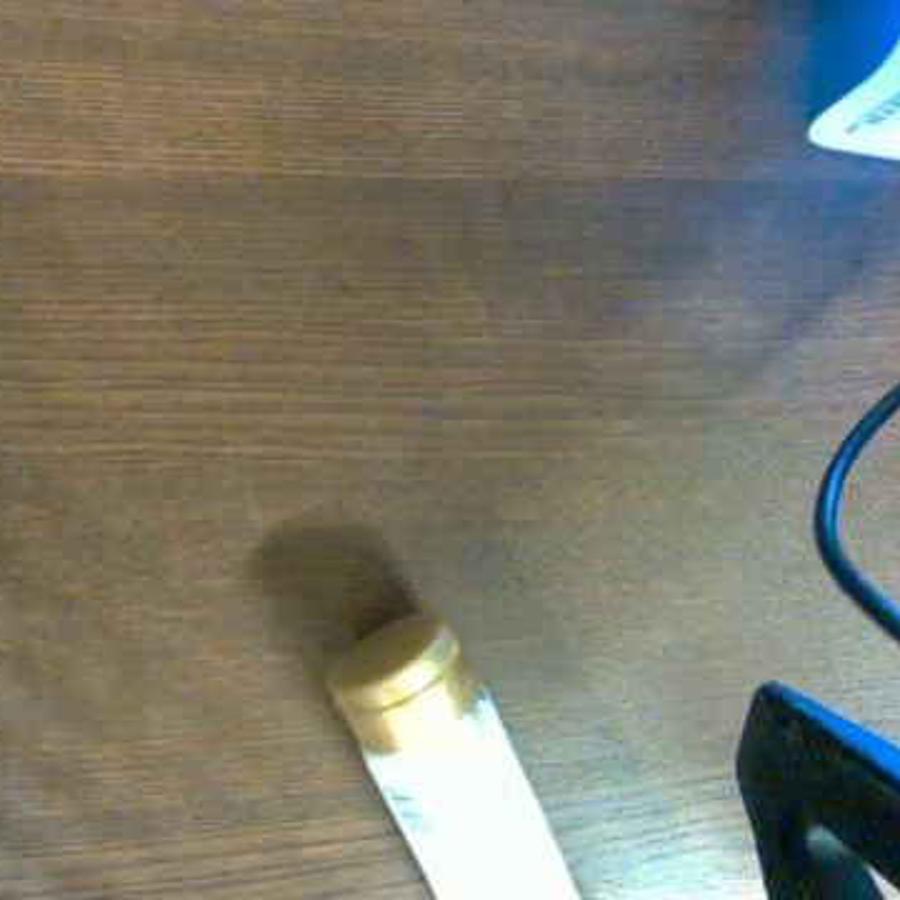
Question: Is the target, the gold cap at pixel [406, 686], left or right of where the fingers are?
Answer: right

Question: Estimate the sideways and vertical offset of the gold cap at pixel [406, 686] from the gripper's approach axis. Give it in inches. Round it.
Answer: 1 to the right; 4 down

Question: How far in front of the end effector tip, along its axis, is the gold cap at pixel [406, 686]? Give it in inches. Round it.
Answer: 5

